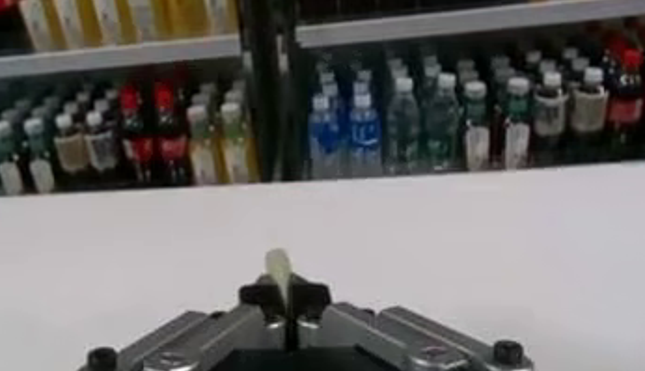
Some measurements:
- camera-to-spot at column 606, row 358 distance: 32.5 centimetres.
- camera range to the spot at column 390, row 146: 125.5 centimetres.
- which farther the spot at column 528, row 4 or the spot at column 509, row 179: The spot at column 528, row 4.
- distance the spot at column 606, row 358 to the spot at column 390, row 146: 94.5 centimetres.
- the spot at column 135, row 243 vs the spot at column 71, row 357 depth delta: 9.3 centimetres.
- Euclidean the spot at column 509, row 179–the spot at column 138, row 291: 28.0 centimetres.
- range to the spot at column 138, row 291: 39.2 centimetres.
